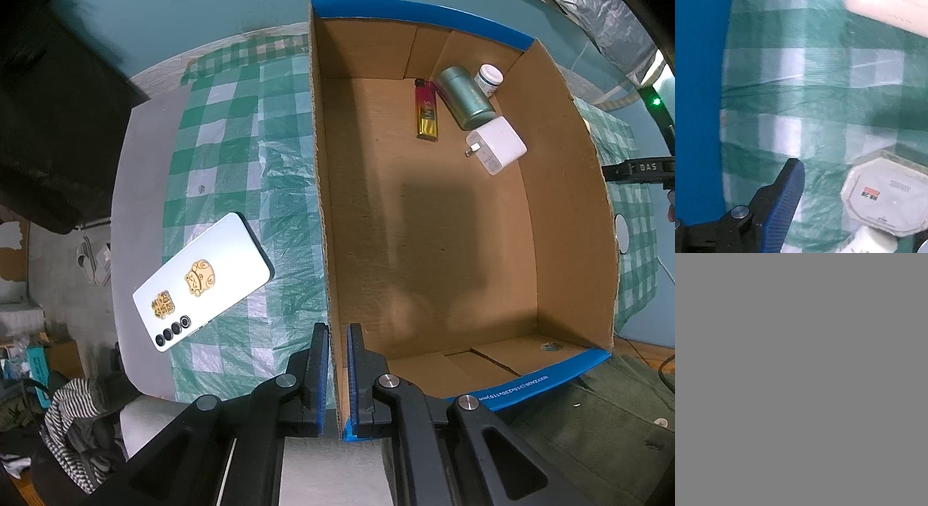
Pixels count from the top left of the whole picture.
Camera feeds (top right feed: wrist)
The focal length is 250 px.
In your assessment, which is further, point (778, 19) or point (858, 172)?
point (778, 19)

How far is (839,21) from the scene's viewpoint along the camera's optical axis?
16.1 centimetres

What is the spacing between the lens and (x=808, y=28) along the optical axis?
0.555ft

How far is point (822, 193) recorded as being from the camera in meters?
0.189

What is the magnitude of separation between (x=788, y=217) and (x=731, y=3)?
17.3 cm

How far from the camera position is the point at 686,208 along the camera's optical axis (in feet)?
0.567

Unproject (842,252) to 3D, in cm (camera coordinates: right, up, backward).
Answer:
(2.5, -9.4, -16.8)

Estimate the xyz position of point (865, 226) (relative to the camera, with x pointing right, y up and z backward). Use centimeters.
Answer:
(4.1, -7.2, -16.2)

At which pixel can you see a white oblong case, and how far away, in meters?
[905, 8], 0.113 meters

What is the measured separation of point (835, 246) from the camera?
0.196m

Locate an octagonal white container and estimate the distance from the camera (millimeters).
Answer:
(891, 197), 150 millimeters

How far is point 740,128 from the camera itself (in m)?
0.204

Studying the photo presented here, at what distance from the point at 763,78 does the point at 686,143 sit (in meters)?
0.078

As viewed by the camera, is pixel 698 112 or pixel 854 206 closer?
pixel 854 206

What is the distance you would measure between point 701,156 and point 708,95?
0.158 feet

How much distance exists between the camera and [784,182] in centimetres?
10.2

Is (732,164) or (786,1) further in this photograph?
(732,164)

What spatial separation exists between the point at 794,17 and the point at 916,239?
0.635 ft

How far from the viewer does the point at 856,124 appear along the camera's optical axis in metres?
0.170
